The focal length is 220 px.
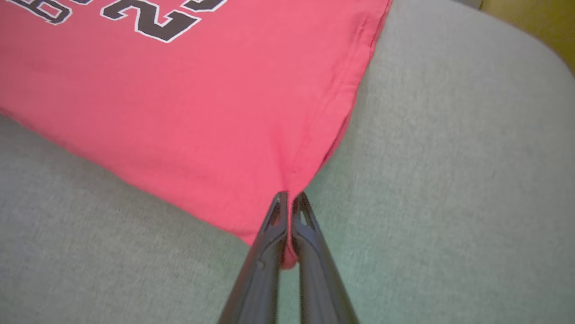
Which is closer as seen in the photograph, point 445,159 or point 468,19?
point 445,159

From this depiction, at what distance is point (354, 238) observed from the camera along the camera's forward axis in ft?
0.518

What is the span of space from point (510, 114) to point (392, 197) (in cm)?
16.3

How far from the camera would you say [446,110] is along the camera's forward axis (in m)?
0.196

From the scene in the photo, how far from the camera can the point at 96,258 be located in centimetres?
14.4

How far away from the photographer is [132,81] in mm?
152

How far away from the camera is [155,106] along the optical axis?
0.145 metres

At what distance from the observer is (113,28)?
171 millimetres

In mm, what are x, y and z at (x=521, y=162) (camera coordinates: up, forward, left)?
(16, 190, -211)

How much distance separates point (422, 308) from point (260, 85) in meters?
0.193

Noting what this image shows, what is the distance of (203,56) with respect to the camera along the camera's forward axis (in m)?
0.167

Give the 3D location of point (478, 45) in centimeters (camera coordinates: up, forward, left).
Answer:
(15.0, 23.5, -21.2)

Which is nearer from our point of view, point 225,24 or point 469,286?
point 469,286

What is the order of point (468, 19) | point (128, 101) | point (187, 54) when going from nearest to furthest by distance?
point (128, 101), point (187, 54), point (468, 19)

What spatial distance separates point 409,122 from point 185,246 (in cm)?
20.1

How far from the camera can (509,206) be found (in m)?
0.176

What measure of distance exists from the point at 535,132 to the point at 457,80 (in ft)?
0.304

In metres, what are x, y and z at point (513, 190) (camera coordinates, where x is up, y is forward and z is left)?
(-0.009, 0.181, -0.193)

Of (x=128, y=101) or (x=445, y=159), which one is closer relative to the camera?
(x=128, y=101)

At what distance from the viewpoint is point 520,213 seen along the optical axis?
176 mm

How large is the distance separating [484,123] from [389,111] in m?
0.094

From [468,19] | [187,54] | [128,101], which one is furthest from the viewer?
[468,19]

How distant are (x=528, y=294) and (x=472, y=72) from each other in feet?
0.673
